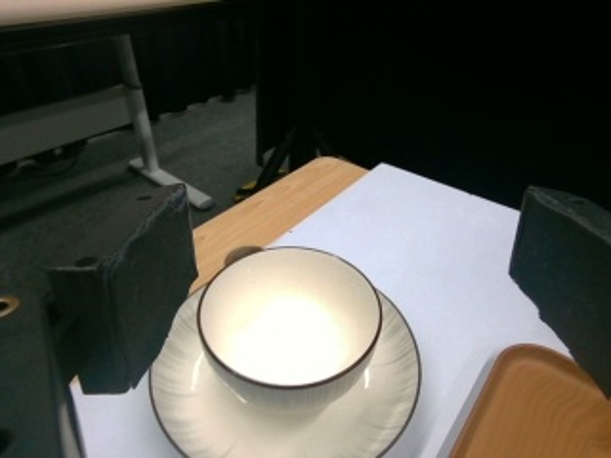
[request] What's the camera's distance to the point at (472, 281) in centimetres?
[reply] 38.7 centimetres
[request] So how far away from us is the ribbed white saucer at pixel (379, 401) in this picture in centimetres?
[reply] 27.2 centimetres
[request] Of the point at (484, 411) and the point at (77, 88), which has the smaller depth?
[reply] the point at (484, 411)
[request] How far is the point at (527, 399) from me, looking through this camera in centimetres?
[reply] 28.5 centimetres
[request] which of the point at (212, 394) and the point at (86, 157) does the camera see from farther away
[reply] the point at (86, 157)
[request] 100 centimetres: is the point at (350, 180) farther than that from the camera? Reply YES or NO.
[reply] NO
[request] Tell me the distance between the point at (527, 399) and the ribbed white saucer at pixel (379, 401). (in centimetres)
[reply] 11.0 centimetres
